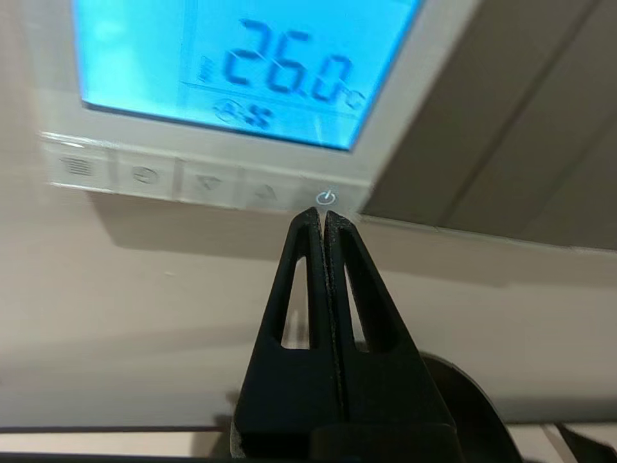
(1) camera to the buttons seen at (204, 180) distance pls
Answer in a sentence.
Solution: From the viewpoint of this photo, the buttons seen at (204, 180) is 10.8 cm away.
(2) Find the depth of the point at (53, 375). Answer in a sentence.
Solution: Relative to the camera, the point at (53, 375) sits at a depth of 21.8 cm.
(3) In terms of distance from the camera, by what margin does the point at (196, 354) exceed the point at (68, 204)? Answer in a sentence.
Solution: The additional distance from the camera to the point at (196, 354), beyond the point at (68, 204), is 8.7 cm.
